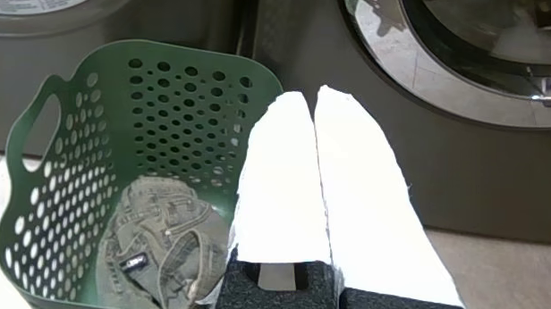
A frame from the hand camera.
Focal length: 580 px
| depth at the point at <97, 75> (m) | 0.805 |
| lens-to-point at <456, 220> distance (m) | 1.023 |
| dist the point at <459, 27> to the point at <456, 220> (m) | 0.415 |
| foreground pick, the point at <178, 266> vs the point at <459, 27> | point at <459, 27> |
| camera-to-point at <117, 238> distance (m) | 0.893 |
| the point at <146, 73> distance from viewpoint (m) | 0.840 |
| the point at <117, 238> ↔ the point at <404, 130> distance (m) | 0.465 |
| depth at the point at <404, 130> (m) | 0.860 |
